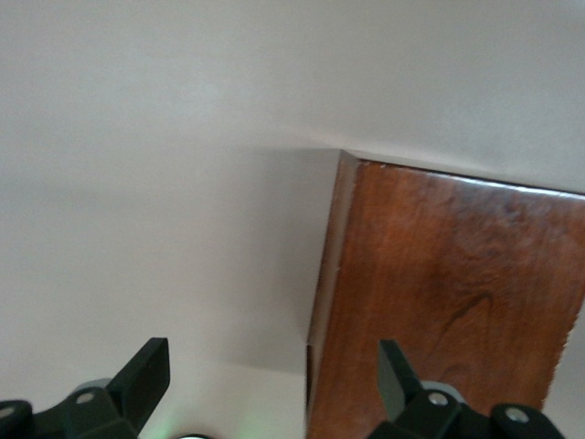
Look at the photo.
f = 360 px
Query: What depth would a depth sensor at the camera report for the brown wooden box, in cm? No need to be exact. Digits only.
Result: 36
